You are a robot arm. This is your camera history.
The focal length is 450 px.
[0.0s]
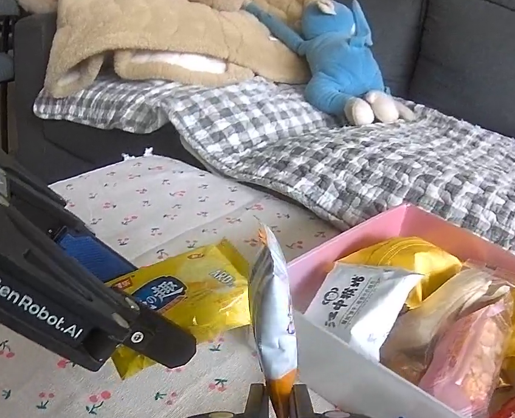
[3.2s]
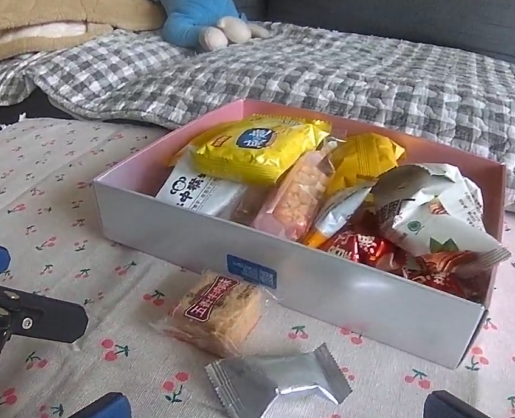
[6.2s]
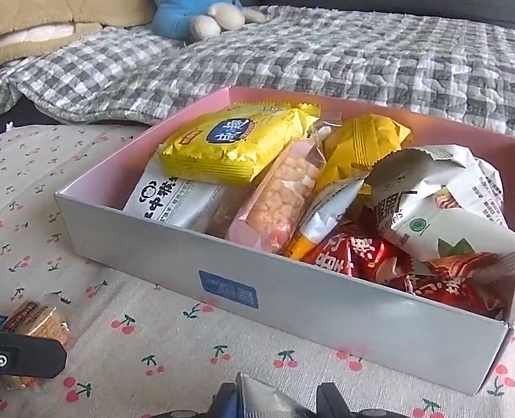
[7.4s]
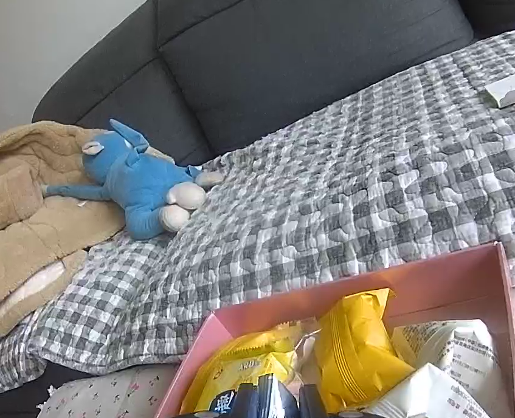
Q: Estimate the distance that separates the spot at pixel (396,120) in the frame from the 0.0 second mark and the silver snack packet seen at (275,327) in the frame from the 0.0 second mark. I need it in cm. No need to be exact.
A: about 64cm
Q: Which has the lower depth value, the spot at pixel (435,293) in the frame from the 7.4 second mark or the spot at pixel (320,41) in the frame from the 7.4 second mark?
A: the spot at pixel (435,293) in the frame from the 7.4 second mark
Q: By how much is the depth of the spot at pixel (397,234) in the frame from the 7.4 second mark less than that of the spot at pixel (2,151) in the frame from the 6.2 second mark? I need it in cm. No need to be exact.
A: 14cm
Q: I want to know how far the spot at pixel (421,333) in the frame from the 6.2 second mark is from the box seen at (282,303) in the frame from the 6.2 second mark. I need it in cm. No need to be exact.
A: about 6cm
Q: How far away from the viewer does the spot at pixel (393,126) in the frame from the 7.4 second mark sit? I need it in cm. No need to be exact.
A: about 52cm
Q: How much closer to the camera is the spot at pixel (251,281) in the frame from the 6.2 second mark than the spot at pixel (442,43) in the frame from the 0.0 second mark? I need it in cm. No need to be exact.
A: 63cm
